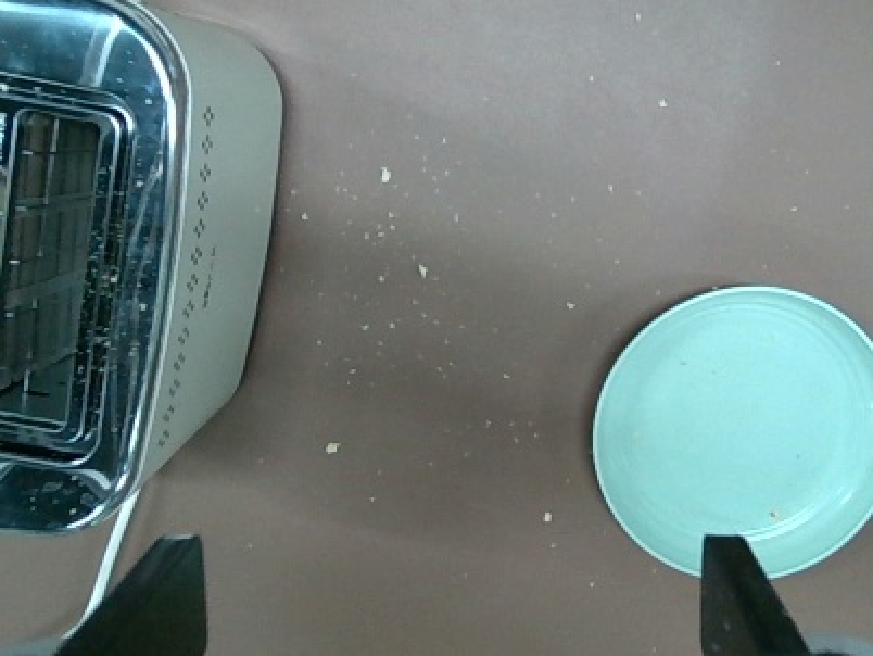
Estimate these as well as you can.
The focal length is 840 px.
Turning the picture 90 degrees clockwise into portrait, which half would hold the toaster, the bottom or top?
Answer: Top
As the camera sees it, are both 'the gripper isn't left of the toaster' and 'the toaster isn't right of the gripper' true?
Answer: Yes
